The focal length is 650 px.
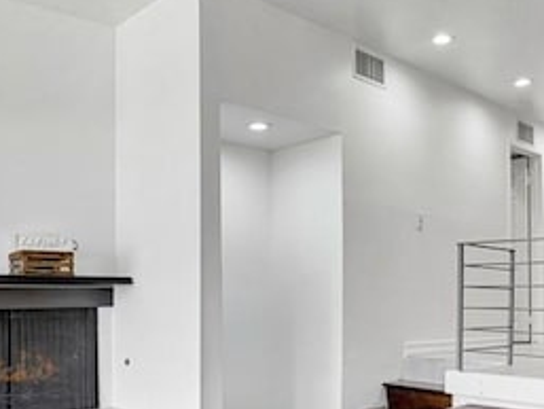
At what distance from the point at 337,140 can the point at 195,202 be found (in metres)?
1.49

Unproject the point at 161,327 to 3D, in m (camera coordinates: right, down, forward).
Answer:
(-0.75, 0.84, 4.34)

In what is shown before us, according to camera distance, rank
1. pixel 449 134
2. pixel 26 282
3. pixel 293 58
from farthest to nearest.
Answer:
pixel 449 134, pixel 293 58, pixel 26 282

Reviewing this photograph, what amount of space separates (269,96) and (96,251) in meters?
1.68

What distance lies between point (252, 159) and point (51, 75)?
5.71 ft

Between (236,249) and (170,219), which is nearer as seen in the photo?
(170,219)

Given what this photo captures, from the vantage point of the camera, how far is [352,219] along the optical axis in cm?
520

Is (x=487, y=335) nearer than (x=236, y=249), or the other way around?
(x=236, y=249)

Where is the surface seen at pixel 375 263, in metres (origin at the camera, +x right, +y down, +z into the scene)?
(0.83, 0.50, 5.35)

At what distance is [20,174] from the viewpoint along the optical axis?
454 centimetres

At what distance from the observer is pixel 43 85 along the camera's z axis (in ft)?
15.5

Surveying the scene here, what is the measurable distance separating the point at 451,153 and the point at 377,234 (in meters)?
1.40

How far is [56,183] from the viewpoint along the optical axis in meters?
4.68

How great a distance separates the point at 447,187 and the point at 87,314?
346 centimetres

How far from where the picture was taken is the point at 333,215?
16.9ft

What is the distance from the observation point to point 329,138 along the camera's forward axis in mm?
5262

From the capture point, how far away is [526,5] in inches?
195

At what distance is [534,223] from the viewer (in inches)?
299

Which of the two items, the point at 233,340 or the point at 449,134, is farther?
the point at 449,134

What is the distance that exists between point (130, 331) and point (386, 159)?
99.5 inches

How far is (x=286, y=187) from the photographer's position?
5.55 meters

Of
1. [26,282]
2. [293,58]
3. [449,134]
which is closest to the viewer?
[26,282]

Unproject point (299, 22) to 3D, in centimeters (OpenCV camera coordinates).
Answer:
(18, -128, 500)
